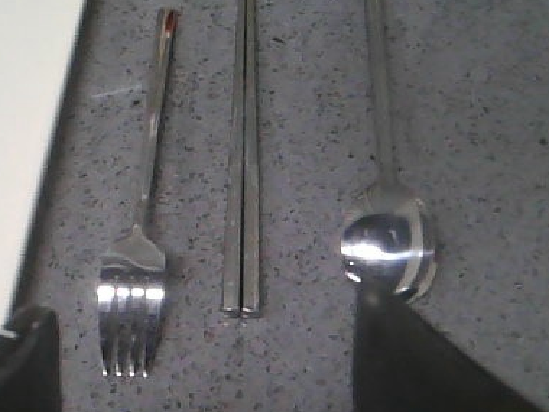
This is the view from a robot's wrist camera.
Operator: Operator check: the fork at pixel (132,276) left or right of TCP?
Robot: For the fork at pixel (132,276), it's left.
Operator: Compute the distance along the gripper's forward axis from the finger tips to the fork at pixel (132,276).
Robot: That'd be 0.137 m.
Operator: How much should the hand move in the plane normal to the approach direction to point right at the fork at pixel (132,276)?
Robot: It's 0.028 m left and 0.065 m down in the gripper's frame.
